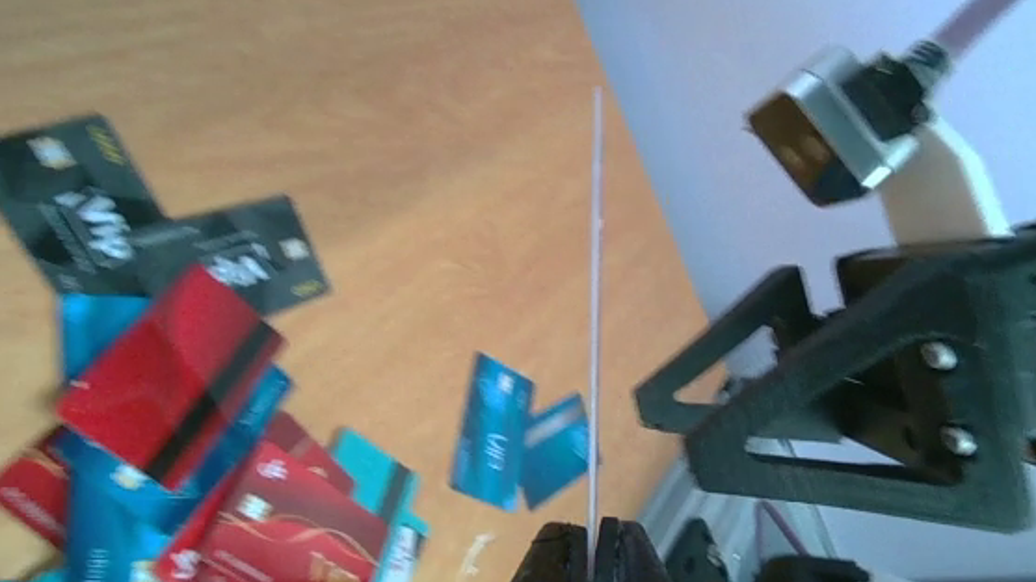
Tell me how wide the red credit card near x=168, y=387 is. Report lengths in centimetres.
5.4 cm
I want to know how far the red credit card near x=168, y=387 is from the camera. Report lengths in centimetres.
29.2 cm
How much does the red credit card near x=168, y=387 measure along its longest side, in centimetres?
8.3 cm
